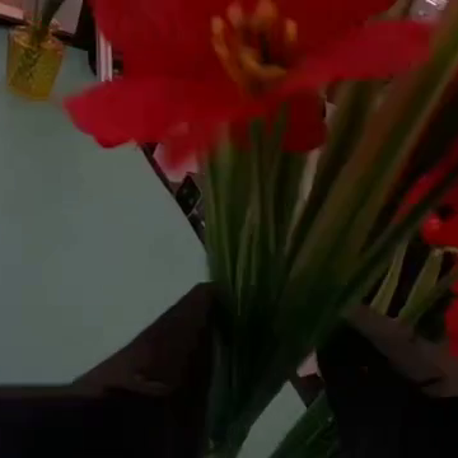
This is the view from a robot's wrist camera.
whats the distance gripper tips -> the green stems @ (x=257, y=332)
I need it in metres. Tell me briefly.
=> 0.023 m.
